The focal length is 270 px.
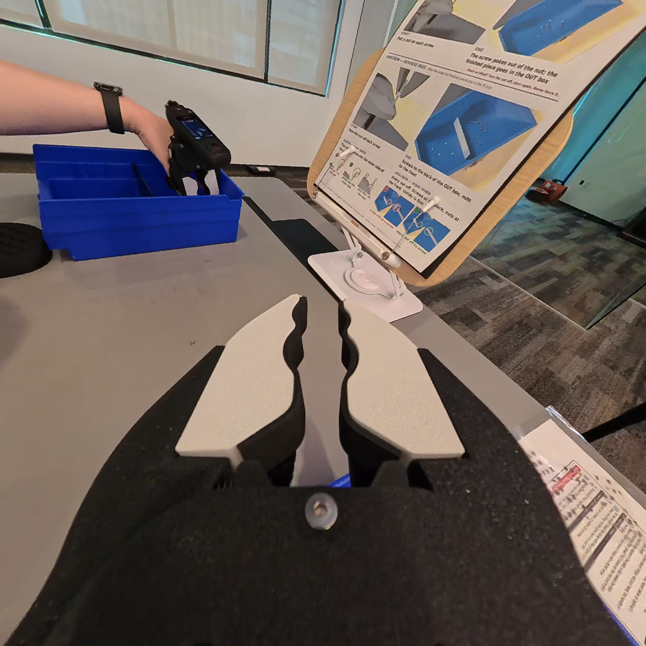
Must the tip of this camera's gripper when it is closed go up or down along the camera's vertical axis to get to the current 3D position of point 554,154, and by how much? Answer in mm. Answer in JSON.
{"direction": "up", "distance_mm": 157}

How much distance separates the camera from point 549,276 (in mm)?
2759

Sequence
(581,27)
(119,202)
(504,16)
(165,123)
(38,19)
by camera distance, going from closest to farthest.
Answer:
(581,27) → (504,16) → (119,202) → (165,123) → (38,19)

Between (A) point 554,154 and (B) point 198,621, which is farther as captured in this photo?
(A) point 554,154

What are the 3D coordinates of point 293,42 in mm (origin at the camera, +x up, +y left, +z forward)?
(2611, 271, 2523)

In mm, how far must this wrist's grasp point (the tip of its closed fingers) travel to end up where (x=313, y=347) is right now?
275

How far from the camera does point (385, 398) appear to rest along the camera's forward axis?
75 millimetres

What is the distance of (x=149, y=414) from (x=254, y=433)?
0.028 m

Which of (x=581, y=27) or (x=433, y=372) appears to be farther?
(x=581, y=27)

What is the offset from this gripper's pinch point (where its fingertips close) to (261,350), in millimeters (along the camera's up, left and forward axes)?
(-20, 20, -52)

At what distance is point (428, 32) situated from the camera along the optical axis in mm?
359

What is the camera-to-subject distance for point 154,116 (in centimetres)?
46.7

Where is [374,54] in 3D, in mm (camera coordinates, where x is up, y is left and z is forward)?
(410, -79, 414)

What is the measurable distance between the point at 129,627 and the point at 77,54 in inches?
120.95

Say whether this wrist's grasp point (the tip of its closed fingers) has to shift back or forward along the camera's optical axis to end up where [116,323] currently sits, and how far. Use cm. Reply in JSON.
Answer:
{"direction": "forward", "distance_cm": 22.3}

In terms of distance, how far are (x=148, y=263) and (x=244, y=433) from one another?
501 mm

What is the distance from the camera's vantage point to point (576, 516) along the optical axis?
12.60 inches

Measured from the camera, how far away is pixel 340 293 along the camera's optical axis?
51.4 centimetres

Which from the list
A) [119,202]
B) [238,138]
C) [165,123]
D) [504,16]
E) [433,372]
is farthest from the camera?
[238,138]

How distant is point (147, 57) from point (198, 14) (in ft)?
1.676

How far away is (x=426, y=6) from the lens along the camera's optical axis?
36.7 cm

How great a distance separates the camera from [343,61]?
9.190 feet

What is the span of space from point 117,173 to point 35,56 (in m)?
2.377

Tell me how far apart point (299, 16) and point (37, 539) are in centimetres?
366.3

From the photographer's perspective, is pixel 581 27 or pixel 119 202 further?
pixel 119 202

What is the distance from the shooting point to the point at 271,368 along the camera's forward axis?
0.276 ft

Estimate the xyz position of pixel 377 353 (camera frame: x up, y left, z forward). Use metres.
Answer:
(-0.010, -0.018, 0.091)
